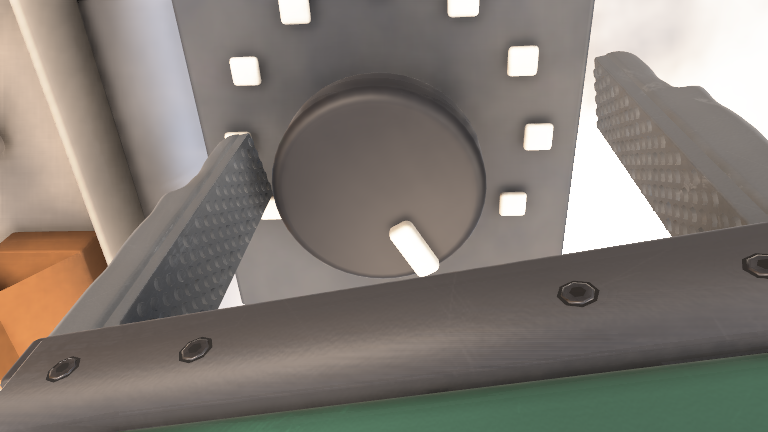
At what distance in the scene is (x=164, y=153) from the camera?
273 mm

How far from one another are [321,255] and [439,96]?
0.063 meters

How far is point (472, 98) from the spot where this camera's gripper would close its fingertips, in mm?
28

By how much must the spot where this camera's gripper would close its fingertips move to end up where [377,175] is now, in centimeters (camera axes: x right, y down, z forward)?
(-1.4, 1.6, -1.7)

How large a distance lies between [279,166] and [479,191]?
0.060m

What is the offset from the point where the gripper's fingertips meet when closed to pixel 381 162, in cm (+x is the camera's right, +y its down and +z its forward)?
(-1.2, 1.2, -2.0)

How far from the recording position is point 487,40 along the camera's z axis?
18.8cm

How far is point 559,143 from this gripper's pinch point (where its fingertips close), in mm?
57

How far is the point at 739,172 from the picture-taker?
0.321 ft

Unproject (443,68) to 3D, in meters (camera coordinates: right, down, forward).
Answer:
(0.021, -0.051, 0.194)

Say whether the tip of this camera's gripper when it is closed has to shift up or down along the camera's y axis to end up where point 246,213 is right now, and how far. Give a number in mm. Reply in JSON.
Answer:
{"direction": "down", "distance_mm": 27}

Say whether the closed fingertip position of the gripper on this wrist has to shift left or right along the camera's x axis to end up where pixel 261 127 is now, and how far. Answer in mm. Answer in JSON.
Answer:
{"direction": "left", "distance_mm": 57}

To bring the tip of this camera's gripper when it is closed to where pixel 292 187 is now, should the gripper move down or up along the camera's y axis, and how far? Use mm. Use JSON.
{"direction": "down", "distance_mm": 19}

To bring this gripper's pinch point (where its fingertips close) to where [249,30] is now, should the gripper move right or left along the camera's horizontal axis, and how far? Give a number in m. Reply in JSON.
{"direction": "left", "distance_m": 0.058}

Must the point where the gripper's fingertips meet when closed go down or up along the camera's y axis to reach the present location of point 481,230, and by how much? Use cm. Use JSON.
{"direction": "down", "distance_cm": 3.4}

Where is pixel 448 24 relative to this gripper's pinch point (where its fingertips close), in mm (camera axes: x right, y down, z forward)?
(10, -36, 3)

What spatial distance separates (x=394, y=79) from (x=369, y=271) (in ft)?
0.204

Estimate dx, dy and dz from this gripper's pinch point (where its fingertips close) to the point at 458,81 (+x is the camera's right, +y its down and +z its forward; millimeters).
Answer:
(14, -19, 12)

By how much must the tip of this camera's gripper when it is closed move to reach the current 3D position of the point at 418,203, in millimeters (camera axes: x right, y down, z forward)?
(-1, 24, -13)

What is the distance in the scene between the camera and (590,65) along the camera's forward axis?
239 millimetres
